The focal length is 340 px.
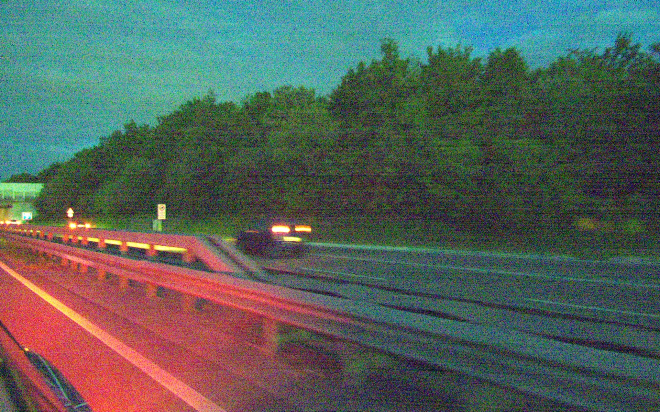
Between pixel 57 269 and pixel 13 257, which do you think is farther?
pixel 13 257

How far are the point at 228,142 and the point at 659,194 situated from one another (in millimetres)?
30886

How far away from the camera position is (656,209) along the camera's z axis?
17308 mm

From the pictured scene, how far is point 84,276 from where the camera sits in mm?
8394

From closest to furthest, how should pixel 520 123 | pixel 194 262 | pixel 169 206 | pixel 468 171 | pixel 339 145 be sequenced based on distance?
pixel 194 262 < pixel 468 171 < pixel 520 123 < pixel 339 145 < pixel 169 206

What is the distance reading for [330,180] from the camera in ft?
99.9

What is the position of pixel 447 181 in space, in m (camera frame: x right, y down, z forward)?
(7.13, -1.34, 20.04)

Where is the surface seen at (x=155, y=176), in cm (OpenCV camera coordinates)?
(-2359, -383, 4774)

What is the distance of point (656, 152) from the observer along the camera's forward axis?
18071mm

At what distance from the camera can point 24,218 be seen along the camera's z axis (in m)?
74.2

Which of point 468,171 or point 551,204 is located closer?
point 551,204

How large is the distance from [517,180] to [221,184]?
99.9ft

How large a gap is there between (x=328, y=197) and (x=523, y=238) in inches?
508

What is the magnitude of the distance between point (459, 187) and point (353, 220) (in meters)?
7.60

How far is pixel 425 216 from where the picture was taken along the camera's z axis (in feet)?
72.2

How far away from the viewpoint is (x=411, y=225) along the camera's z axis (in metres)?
21.6

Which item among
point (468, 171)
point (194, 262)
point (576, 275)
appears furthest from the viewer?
point (468, 171)

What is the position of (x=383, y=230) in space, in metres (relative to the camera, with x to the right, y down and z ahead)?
(3.81, 1.64, 22.23)

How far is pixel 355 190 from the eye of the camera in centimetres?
2512

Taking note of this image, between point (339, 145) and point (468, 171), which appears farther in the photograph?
point (339, 145)

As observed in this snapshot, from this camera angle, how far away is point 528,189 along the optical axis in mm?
17330

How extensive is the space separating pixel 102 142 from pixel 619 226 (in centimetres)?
8109

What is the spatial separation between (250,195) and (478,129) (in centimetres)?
1988
